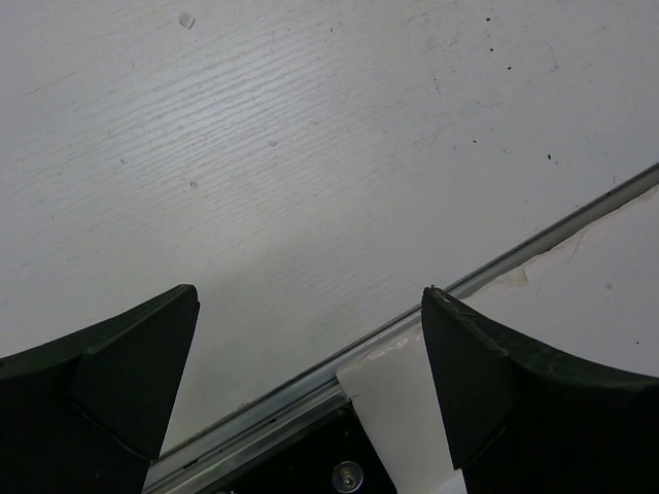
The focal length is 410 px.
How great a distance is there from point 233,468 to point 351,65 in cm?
26.1

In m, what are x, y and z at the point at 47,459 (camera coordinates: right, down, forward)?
(-0.050, 0.038, 0.073)

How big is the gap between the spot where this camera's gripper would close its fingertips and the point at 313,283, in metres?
0.10

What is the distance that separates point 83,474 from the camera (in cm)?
8.4

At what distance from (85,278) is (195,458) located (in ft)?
0.41

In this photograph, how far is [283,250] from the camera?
0.25 meters

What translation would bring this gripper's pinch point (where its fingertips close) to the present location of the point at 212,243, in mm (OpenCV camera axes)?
(-60, -21, 93)

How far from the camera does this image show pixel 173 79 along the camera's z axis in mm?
237

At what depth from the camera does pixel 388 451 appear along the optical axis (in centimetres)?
25.4

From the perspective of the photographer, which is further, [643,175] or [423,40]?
[643,175]

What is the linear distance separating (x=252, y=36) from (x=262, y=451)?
0.25 meters

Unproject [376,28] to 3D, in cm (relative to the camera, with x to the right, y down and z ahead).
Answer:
(3.5, -14.1, 25.4)

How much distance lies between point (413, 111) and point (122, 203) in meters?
0.19

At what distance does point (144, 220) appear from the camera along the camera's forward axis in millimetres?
236

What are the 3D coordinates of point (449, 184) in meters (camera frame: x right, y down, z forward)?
(0.083, -0.043, 0.262)

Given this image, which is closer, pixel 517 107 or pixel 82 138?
pixel 82 138

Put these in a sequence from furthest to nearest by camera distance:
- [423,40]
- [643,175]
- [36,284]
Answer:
[643,175] > [423,40] > [36,284]

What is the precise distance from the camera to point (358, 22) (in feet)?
0.83

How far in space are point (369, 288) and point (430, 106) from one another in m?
0.12

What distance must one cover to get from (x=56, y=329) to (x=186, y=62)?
6.85 inches

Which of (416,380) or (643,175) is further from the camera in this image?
(643,175)

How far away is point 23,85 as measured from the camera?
0.742 feet

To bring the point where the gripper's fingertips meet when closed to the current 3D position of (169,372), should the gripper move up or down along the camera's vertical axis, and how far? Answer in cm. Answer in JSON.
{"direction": "down", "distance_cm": 2.1}

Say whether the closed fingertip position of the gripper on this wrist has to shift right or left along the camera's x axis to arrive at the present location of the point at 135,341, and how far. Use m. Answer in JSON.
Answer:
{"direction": "left", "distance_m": 0.042}

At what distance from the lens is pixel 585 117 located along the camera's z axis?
0.904 ft

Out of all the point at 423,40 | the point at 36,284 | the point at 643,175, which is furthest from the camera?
the point at 643,175

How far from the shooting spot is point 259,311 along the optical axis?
24.7cm
